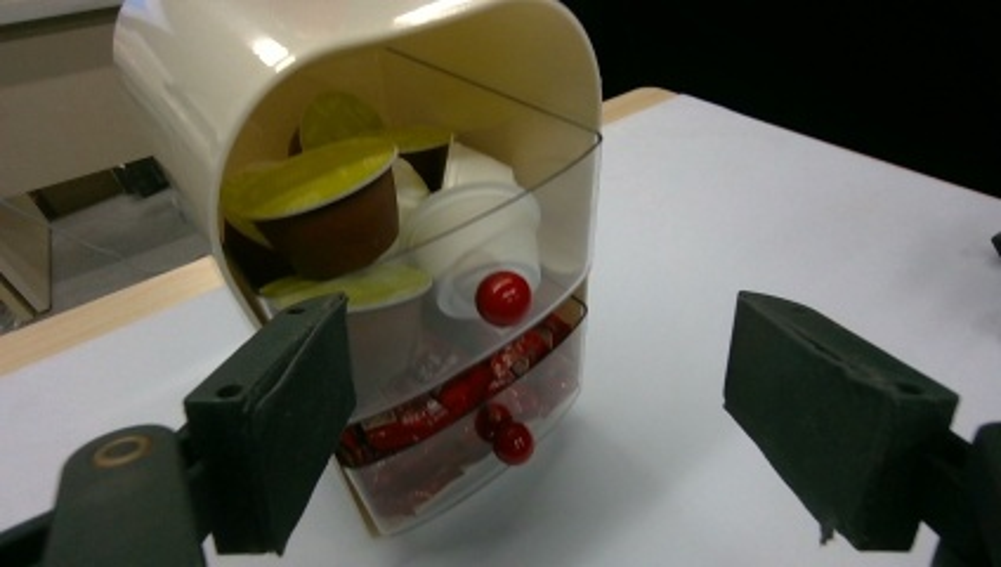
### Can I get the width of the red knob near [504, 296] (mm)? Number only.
16

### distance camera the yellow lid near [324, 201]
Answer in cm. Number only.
14.2

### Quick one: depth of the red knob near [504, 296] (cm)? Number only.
15.0

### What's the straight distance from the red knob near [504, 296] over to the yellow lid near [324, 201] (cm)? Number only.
5.7

